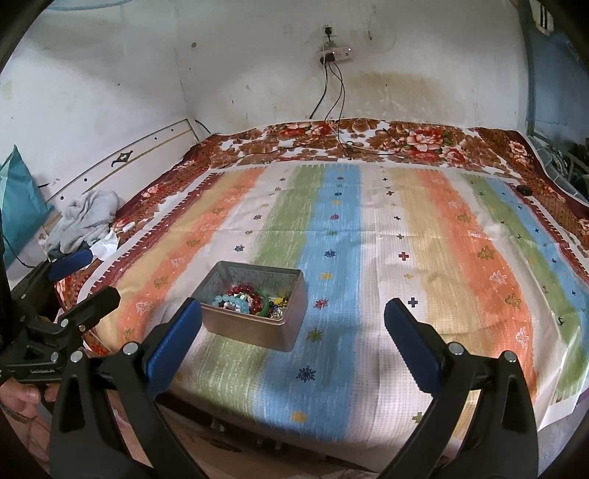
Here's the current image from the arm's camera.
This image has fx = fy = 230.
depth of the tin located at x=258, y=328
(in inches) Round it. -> From where the picture was taken, the tin located at x=258, y=328 is about 10 in away.
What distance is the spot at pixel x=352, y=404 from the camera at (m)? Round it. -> The spot at pixel x=352, y=404 lies at roughly 0.20 m from the camera.
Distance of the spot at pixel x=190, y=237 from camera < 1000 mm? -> Yep.
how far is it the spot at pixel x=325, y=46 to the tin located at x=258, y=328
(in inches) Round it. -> The spot at pixel x=325, y=46 and the tin located at x=258, y=328 are 48 in apart.
